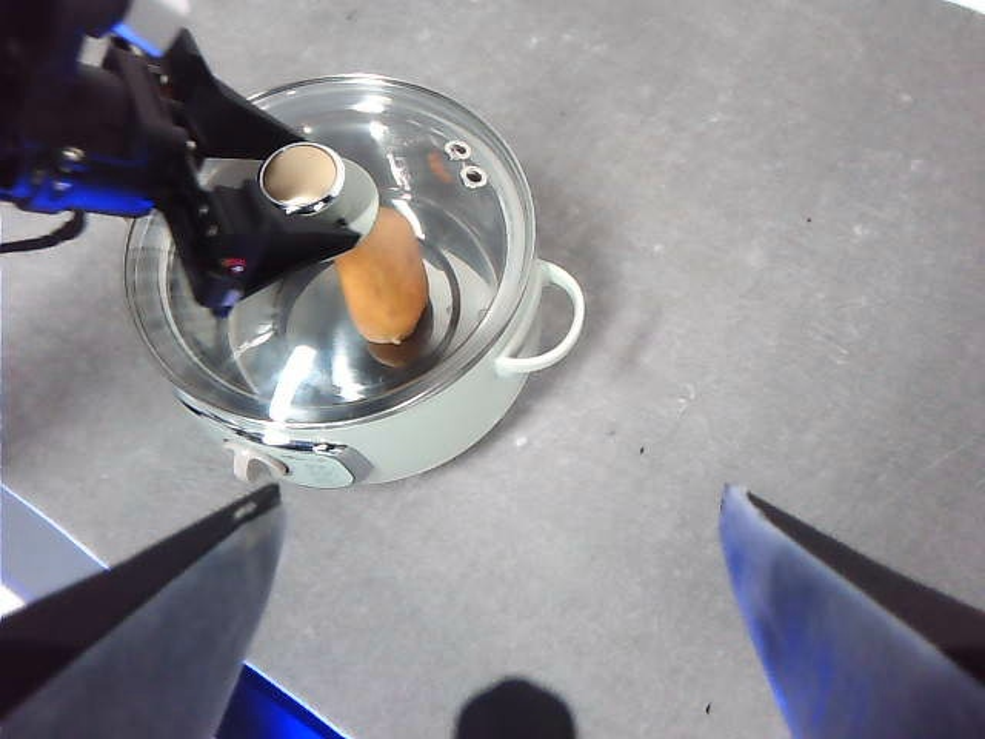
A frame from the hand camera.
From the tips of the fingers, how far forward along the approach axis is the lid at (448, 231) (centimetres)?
36.7 cm
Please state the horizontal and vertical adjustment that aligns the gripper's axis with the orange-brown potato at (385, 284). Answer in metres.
left 0.073 m / down 0.035 m
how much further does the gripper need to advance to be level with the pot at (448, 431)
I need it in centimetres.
26.3 cm
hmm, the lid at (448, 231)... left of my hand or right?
left
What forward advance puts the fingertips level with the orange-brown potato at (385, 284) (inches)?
11.9 in
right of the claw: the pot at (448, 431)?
no
